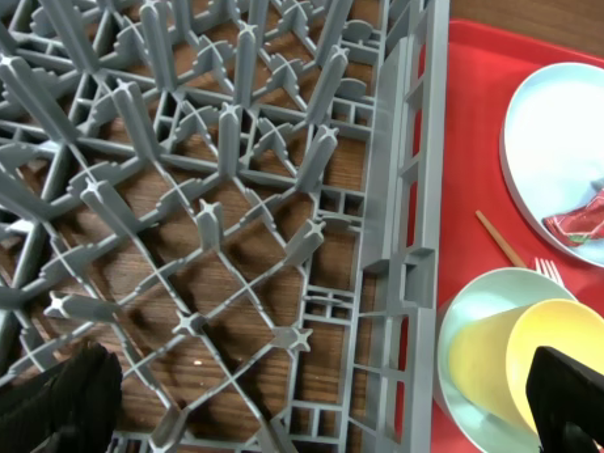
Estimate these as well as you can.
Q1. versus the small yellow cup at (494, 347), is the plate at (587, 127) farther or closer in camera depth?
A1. farther

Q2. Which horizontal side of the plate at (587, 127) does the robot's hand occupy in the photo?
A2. left

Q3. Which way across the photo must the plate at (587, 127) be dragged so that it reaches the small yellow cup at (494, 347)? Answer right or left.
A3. left

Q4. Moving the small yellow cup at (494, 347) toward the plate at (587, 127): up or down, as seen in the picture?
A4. up

